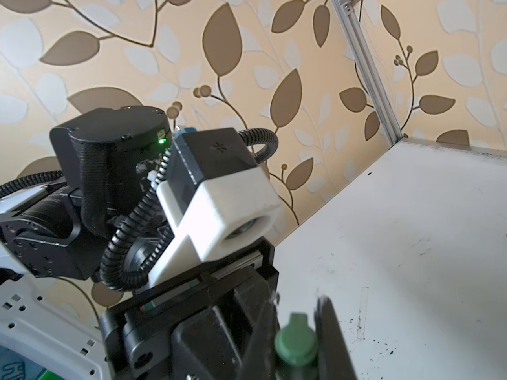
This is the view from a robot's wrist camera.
### How much is the width of the green cap? I need it in centimeters.
1.2

### What's the camera's distance to the green cap? I need it in centimeters.
7.2

